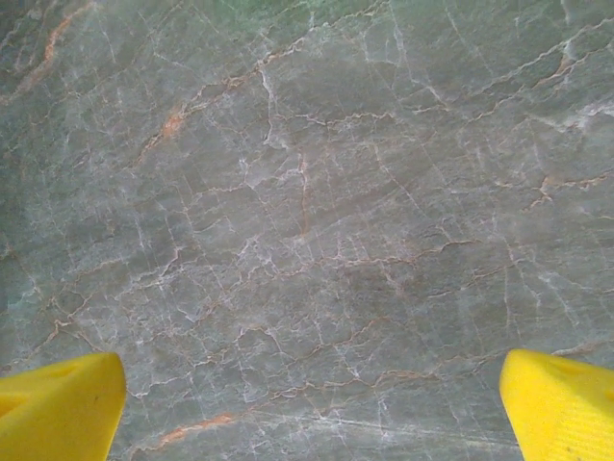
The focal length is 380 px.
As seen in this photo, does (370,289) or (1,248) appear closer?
(370,289)

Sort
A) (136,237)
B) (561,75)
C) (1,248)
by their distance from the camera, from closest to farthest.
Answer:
(561,75) < (136,237) < (1,248)

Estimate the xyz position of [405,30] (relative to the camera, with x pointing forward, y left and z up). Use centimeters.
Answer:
(17.4, -4.6, 9.4)

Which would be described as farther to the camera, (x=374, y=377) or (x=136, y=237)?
(x=136, y=237)

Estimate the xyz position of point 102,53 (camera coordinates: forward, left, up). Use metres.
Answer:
(0.232, 0.127, 0.110)

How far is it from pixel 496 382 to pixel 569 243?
0.067 m

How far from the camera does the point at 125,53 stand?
22.6 centimetres

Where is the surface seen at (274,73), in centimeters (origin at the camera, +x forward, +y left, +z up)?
(19.5, 1.7, 8.2)

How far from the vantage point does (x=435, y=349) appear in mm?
171

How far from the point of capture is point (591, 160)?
0.495 ft

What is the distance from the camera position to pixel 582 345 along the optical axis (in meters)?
0.153

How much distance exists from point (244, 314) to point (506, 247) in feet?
0.432

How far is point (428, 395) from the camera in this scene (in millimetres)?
172

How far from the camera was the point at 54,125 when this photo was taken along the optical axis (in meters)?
0.246

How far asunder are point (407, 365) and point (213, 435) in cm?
11.6

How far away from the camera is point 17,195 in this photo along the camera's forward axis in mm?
257

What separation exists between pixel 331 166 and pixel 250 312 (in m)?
0.087

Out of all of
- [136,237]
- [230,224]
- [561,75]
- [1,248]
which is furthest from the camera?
[1,248]

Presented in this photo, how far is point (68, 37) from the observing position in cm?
24.1

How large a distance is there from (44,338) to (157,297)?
97mm

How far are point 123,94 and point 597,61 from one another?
9.54 inches

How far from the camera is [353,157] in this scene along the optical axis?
0.599 ft

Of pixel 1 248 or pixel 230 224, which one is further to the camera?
pixel 1 248
